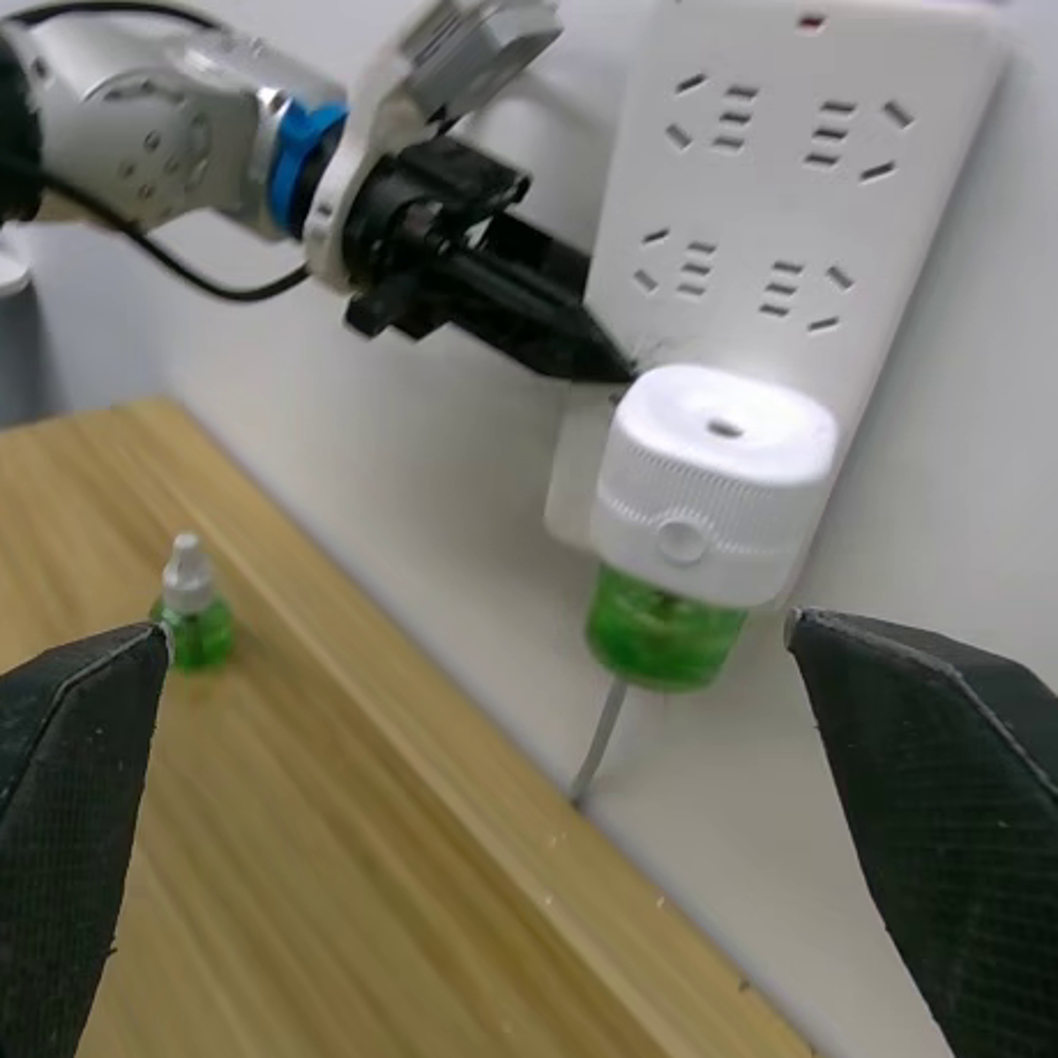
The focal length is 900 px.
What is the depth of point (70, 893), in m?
0.073
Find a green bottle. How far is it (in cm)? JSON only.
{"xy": [192, 611], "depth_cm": 50.6}
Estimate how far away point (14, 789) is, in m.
0.065
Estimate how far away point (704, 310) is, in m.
0.281
